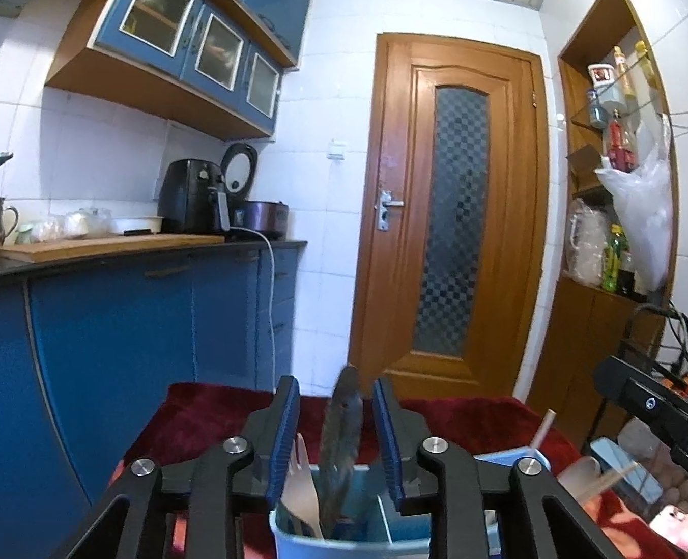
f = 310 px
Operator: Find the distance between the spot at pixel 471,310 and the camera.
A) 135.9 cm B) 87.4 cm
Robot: A
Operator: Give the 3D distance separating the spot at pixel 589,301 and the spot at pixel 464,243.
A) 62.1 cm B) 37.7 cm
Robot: A
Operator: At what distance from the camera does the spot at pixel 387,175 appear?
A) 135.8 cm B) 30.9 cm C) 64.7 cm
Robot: A
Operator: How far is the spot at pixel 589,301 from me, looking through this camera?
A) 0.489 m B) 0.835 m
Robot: B
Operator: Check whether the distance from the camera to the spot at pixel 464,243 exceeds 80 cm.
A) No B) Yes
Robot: B
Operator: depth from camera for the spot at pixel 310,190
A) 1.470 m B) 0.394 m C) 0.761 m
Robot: A
